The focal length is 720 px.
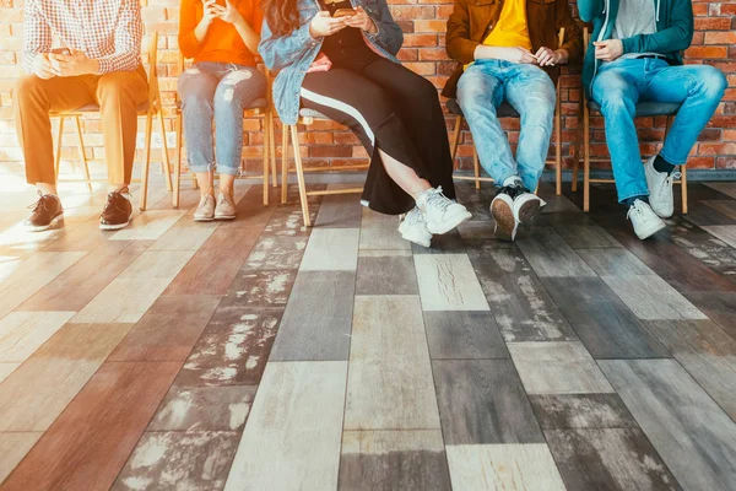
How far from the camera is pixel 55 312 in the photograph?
82.2 inches

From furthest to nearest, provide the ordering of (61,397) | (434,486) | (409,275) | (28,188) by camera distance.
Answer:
(28,188) → (409,275) → (61,397) → (434,486)

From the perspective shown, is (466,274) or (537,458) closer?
(537,458)

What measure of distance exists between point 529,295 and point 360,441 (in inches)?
38.9

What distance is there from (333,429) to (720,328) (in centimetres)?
115

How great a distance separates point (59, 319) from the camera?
2031 millimetres

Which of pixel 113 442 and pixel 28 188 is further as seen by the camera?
pixel 28 188

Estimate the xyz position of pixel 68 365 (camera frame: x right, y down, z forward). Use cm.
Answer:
(-72, 29, 174)

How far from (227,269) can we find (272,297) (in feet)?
1.12

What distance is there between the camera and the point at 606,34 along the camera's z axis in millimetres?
3213

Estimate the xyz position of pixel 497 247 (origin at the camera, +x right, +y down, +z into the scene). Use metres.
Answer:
(0.49, 0.01, 2.71)

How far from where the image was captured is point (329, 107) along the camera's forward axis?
2.85m

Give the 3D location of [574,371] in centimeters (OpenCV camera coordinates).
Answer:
(48, 29, 168)

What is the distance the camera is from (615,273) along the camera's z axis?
240 centimetres

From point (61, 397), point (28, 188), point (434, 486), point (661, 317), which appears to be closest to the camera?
point (434, 486)

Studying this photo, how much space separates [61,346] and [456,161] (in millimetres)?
2556

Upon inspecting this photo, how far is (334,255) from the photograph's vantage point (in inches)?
103

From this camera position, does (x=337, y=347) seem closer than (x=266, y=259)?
Yes

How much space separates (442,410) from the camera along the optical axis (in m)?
1.50

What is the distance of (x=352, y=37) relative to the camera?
9.90 ft

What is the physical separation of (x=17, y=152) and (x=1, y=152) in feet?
0.28

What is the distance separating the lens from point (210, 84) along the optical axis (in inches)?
123

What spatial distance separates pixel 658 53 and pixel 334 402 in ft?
7.87
